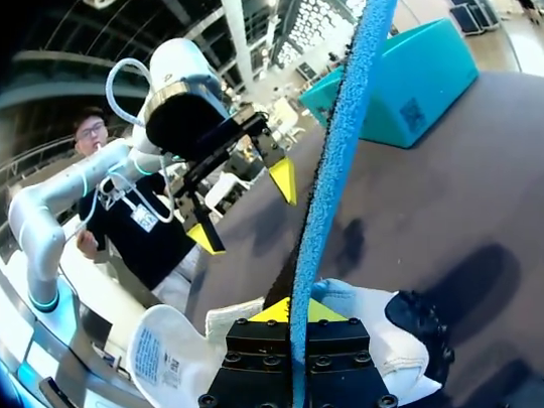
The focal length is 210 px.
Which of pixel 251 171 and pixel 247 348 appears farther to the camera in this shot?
pixel 251 171

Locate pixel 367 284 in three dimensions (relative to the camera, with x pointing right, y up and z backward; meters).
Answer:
(0.092, -0.079, -0.182)

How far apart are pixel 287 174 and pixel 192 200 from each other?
107 millimetres

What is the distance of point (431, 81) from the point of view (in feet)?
0.737

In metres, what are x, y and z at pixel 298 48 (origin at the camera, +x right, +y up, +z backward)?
(0.628, 4.800, -5.221)

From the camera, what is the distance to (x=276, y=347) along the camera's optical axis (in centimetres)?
6.8

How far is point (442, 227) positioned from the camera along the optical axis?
0.500 feet

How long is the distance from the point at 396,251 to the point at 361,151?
0.822ft

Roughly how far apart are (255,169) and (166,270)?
1984 millimetres

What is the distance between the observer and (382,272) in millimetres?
178

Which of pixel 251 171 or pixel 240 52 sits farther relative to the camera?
pixel 240 52

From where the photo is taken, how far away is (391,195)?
238 mm

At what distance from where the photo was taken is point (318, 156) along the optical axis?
1.720ft

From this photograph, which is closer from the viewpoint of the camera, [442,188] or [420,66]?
[442,188]

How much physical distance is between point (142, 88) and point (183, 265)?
5789mm

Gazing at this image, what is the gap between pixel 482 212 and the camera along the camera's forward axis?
4.81 inches

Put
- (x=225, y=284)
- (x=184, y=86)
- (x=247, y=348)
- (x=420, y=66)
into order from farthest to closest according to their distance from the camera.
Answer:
(x=225, y=284) → (x=420, y=66) → (x=184, y=86) → (x=247, y=348)

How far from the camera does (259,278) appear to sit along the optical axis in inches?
13.60

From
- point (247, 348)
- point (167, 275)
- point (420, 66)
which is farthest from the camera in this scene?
point (167, 275)

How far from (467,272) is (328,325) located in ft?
0.436

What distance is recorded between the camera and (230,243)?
23.30 inches

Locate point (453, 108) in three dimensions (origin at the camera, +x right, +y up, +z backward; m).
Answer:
(0.298, 0.176, -0.234)

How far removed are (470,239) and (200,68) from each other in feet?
1.183
